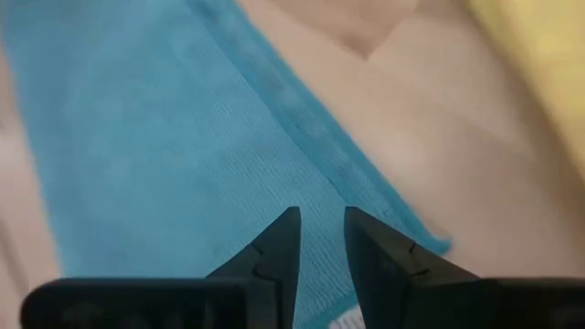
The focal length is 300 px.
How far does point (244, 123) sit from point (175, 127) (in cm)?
4.4

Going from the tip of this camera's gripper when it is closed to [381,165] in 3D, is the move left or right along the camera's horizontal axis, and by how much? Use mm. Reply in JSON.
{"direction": "right", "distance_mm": 28}

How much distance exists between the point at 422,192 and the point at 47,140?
23.6 centimetres

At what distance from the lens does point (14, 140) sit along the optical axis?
0.691ft

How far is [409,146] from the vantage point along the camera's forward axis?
0.431 feet

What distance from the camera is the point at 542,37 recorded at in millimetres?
118

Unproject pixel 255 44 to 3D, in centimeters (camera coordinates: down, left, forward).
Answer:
(-7.1, 2.3, 17.3)

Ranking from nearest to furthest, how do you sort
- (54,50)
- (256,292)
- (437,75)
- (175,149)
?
(256,292) → (437,75) → (175,149) → (54,50)

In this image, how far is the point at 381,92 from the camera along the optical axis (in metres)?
0.14

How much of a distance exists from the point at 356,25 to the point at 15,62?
0.27 meters

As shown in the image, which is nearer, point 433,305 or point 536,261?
point 433,305

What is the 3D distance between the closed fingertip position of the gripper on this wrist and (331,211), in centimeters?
2.5

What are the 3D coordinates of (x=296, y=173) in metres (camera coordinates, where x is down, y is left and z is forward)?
(0.003, -0.001, 0.143)

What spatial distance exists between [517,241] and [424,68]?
8.3 cm

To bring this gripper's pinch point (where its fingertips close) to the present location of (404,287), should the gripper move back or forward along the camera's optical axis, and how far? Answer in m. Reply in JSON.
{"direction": "back", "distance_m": 0.049}

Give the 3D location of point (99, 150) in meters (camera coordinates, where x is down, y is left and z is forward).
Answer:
(-0.010, 0.122, 0.184)

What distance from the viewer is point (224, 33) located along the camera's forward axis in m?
0.18

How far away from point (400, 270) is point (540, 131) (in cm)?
10.2

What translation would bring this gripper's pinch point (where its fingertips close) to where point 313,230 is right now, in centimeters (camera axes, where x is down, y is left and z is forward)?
(1.0, 0.2, 2.4)

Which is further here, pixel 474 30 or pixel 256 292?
pixel 474 30

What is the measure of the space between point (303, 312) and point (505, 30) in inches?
5.87

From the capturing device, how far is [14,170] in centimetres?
20.2

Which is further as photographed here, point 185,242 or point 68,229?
point 68,229

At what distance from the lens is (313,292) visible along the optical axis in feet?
0.41

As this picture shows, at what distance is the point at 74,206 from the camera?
0.18 metres

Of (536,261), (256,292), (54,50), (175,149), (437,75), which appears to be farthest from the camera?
(54,50)

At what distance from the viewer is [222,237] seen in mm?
144
